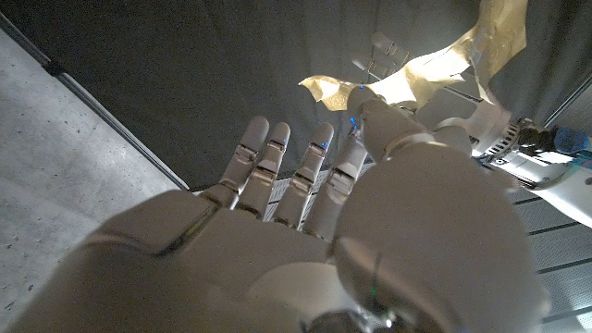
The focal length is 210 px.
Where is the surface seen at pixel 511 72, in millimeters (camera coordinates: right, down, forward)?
(666, -295, 648)

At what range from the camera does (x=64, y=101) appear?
1.831 ft

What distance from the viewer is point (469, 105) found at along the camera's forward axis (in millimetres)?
240

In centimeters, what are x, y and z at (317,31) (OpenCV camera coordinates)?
(4.2, -30.9, 48.4)

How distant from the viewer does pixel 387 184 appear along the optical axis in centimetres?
6.1

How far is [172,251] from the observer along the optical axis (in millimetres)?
55

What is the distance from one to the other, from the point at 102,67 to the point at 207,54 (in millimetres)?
265

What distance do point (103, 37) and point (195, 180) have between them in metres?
0.52

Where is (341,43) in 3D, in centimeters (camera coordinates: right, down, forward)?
(10.4, -29.7, 50.8)

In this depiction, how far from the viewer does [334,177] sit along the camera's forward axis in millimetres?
135

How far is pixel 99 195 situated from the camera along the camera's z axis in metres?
0.63

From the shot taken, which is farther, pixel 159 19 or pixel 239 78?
pixel 239 78

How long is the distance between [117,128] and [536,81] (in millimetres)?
1359

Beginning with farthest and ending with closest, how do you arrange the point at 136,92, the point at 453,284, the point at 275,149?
the point at 136,92, the point at 275,149, the point at 453,284

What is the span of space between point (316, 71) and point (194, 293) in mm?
583

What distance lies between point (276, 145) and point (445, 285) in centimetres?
12.4

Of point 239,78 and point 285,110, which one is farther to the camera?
point 285,110

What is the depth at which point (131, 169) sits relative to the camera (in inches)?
30.06

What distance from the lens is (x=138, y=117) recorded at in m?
0.62

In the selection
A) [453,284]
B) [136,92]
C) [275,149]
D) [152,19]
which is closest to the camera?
[453,284]

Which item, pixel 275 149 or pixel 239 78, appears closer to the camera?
pixel 275 149

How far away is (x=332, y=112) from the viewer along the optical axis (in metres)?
0.66

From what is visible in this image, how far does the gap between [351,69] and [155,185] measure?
87.0 cm
